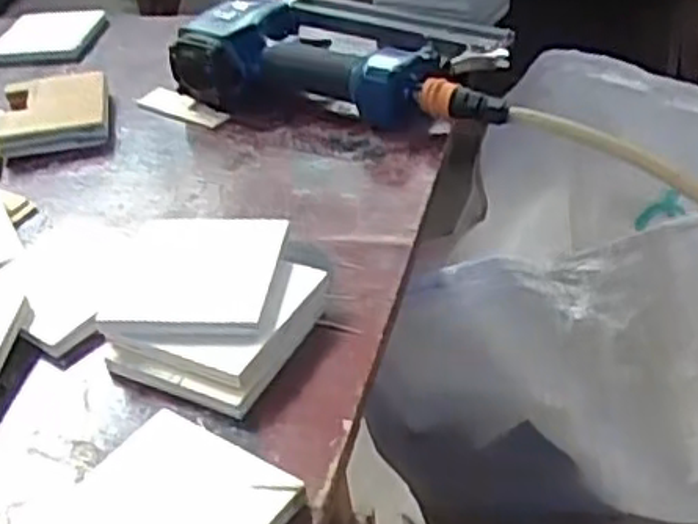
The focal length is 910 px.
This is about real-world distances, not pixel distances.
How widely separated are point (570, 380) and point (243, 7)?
36.7 centimetres

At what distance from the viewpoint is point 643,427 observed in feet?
1.83

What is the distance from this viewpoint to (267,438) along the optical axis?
0.44m

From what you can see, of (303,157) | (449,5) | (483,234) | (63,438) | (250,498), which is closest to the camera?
(250,498)

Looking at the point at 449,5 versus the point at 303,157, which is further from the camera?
the point at 449,5

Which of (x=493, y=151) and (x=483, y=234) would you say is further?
(x=483, y=234)

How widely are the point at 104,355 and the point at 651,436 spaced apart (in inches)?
12.96

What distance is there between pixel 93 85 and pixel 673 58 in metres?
1.46

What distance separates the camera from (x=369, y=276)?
1.720ft

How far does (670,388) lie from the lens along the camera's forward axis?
56.3 centimetres

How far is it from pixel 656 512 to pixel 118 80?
20.09 inches

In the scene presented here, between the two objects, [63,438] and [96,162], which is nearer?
[63,438]

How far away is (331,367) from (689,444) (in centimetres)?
24.1

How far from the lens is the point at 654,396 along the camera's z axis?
560mm

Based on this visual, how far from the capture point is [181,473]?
0.42 metres

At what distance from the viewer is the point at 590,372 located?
1.824 feet

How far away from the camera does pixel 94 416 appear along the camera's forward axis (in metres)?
0.46

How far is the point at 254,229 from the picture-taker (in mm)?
528

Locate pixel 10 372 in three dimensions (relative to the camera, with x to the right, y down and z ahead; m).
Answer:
(-0.182, 0.060, 0.488)

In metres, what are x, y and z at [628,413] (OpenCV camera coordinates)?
(0.170, 0.092, 0.557)

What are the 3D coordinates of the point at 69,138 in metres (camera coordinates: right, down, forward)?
(-0.202, -0.089, 0.654)

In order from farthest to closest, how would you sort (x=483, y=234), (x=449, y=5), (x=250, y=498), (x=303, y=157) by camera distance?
(x=483, y=234)
(x=449, y=5)
(x=303, y=157)
(x=250, y=498)

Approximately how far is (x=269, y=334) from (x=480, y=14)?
1.390ft
